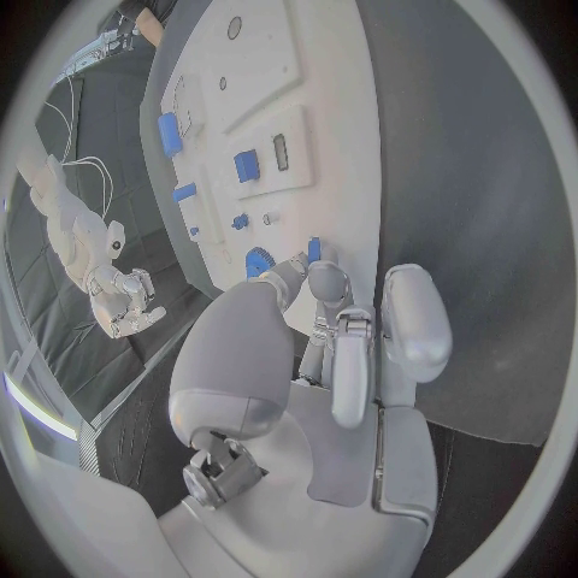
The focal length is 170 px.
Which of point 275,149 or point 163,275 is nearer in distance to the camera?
point 275,149

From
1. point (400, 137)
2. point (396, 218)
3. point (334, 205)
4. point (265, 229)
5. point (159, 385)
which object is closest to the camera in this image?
point (400, 137)

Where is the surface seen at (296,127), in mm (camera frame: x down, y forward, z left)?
(-99, 101, -4)

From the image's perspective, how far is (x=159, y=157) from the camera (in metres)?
0.31

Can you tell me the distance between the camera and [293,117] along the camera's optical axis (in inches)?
3.88

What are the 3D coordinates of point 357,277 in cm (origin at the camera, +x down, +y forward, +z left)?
(-0.9, 14.4, -6.0)

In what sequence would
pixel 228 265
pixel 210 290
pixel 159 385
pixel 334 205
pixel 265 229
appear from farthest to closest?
pixel 159 385 > pixel 210 290 > pixel 228 265 > pixel 265 229 > pixel 334 205

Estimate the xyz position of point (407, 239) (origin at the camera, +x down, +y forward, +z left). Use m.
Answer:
(-0.030, 0.103, -0.086)

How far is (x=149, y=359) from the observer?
2.923 feet

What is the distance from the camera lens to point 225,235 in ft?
0.83

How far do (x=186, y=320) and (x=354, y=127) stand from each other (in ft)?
4.63

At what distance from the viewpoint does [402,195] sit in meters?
0.09

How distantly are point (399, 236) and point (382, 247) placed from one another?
0.02 m

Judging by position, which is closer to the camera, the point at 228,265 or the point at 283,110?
the point at 283,110

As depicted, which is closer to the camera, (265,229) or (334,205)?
(334,205)

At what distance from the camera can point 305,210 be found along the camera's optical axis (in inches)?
5.66

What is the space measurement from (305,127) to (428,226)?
0.11m

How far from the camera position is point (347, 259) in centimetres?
14.2

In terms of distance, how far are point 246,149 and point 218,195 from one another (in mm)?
95

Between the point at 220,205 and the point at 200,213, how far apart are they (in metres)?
0.06

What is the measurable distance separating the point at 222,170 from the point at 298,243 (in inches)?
5.05

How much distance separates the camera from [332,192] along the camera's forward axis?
12.0cm

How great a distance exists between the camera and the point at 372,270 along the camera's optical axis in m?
0.13
